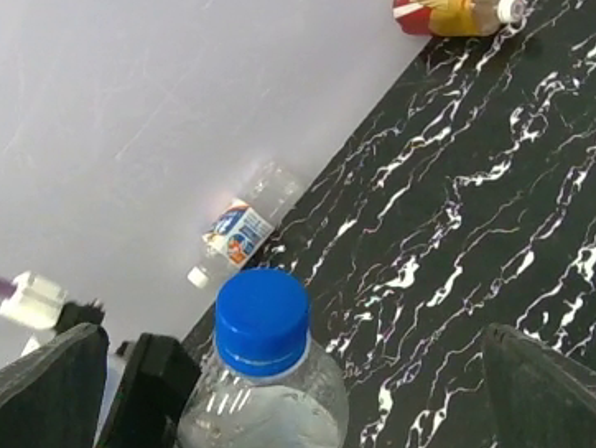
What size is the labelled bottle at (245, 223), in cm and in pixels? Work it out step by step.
Physical span ≈ 19.4 cm
Edges: (195, 283), (289, 172)
Span in pixels = √((289 − 195)² + (283 − 172)²) = 145 px
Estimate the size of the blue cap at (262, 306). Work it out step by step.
Physical span ≈ 3.5 cm
Edges: (259, 376), (265, 269)
Span in pixels = √((265 − 259)² + (376 − 269)²) = 107 px
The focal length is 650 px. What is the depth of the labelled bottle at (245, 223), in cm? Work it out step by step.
Distance from the camera = focal length × physical span ÷ span in pixels = 650 × 19.4 ÷ 145 = 87.0 cm
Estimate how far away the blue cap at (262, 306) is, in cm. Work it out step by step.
Distance from the camera = focal length × physical span ÷ span in pixels = 650 × 3.5 ÷ 107 = 21.3 cm
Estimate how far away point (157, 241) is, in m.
0.846
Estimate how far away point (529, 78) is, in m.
0.739
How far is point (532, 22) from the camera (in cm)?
78.3
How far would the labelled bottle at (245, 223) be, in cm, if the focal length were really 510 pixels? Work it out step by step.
Distance from the camera = focal length × physical span ÷ span in pixels = 510 × 19.4 ÷ 145 = 68.2 cm
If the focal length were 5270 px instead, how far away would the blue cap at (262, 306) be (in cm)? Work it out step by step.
Distance from the camera = focal length × physical span ÷ span in pixels = 5270 × 3.5 ÷ 107 = 172.4 cm
